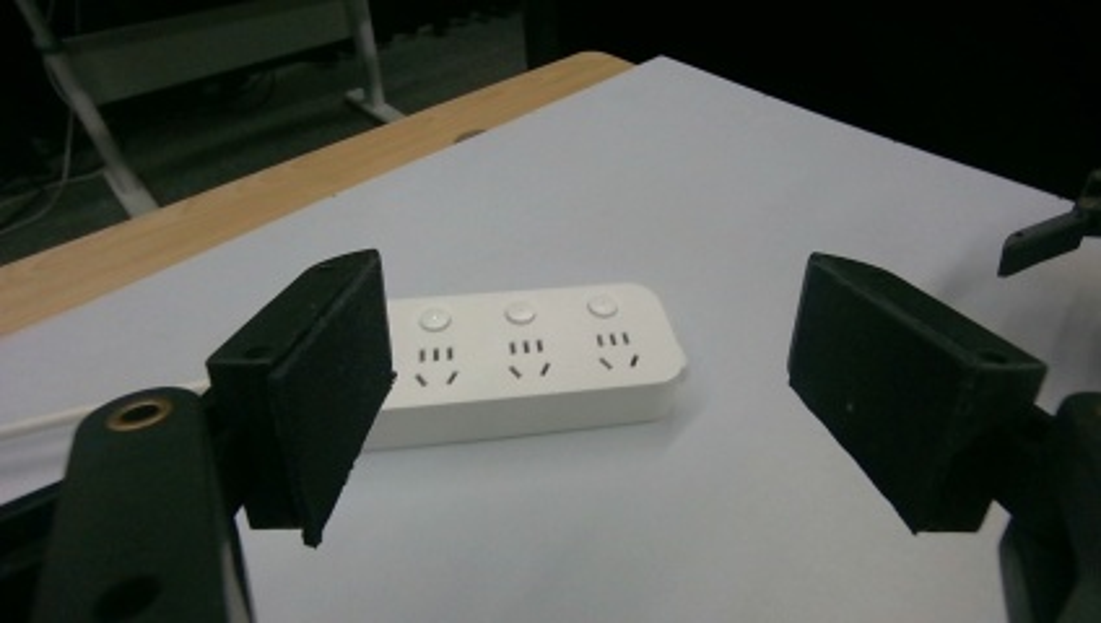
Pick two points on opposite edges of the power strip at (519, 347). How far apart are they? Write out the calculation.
Physical size ≈ 7.4 cm
Edges: (516, 290), (526, 435)
Size in pixels = sqrt((526 - 516)^2 + (435 - 290)^2) = 145 px
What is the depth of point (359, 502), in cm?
24.4
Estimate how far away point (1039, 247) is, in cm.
29.2
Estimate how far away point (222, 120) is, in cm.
175.1
